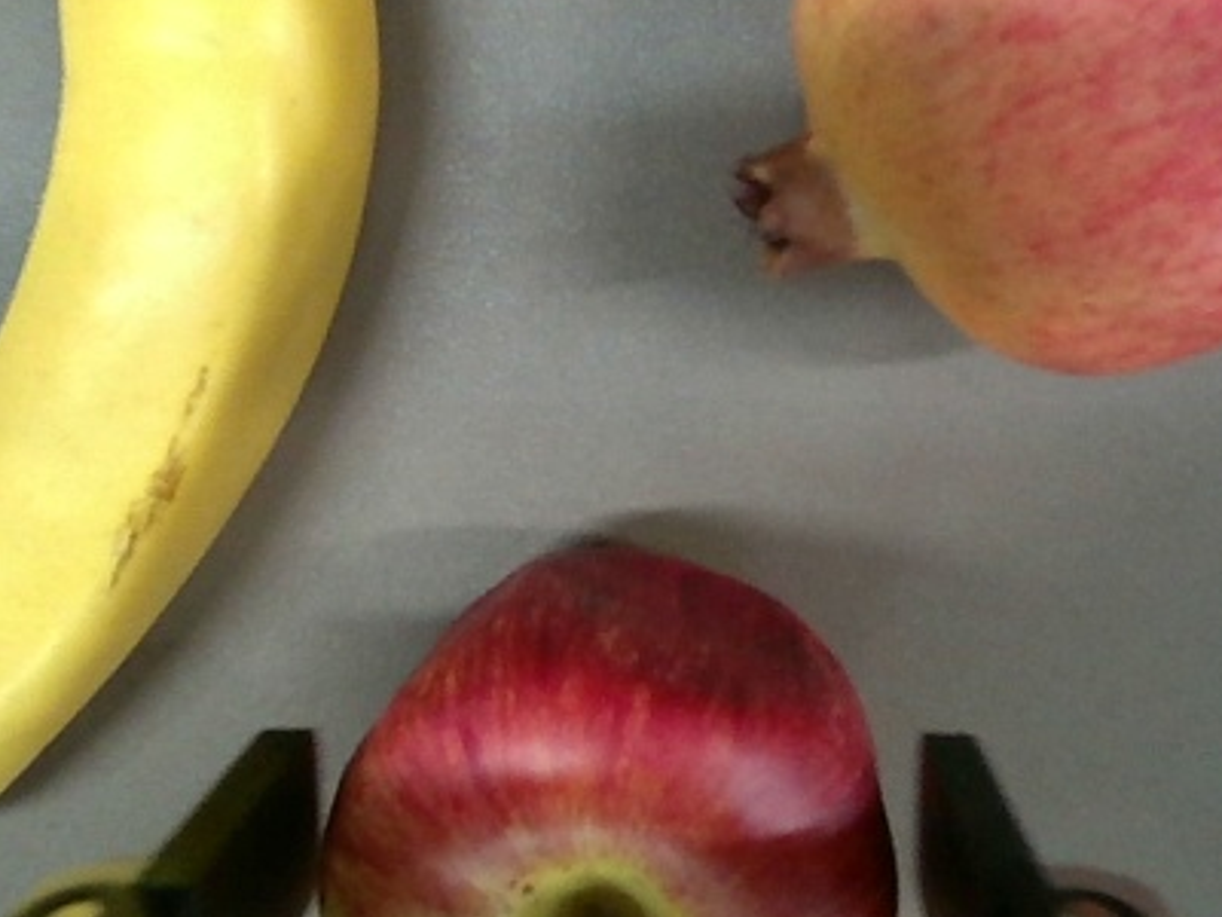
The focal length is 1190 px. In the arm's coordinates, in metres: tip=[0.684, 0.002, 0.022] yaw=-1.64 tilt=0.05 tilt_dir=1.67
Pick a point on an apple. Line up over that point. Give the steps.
Apple: at (609, 839)
Going straight down, the gripper lands at: (616, 812)
Gap right in the picture ≈ 0.004 m
Gap up in the picture ≈ 0.017 m (measured parallel to the ground, though from here the point appears below the landing spot)
Picture right, in the arm's axes = (cos(yaw), sin(yaw)) = (cos(-1.64), sin(-1.64)) = (-0.069, -0.998)
Picture up, in the arm's axes = (-sin(yaw), cos(yaw)) = (0.998, -0.069)
Move = gap right * picture right + gap up * picture up = 0.004 * (-0.069, -0.998) + 0.017 * (0.998, -0.069) = (0.017, -0.005) m
Target = tip + move = (0.684, 0.002) + (0.017, -0.005) = (0.701, -0.003) m
Length of the move = sqrt(0.017^2 + (-0.005)^2) = 0.018 m
Lined up to begin with (within 0.02 m)? 0.018 < 0.02, so yes
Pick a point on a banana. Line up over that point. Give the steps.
Banana: at (135, 389)
Going straight down, the gripper lands at: (616, 812)
Gap right in the picture ≈ -0.057 m
Gap up in the picture ≈ 0.062 m
Picture right, in the arm's axes = (cos(yaw), sin(yaw)) = (cos(-1.64), sin(-1.64)) = (-0.069, -0.998)
Picture up, in the arm's axes = (-sin(yaw), cos(yaw)) = (0.998, -0.069)
Move = gap right * picture right + gap up * picture up = -0.057 * (-0.069, -0.998) + 0.062 * (0.998, -0.069) = (0.066, 0.053) m
Target = tip + move = (0.684, 0.002) + (0.066, 0.053) = (0.750, 0.055) m
Length of the move = sqrt(0.066^2 + 0.053^2) = 0.085 m
Lined up to begin with (within 0.02 m)? 0.085 >= 0.02, so no
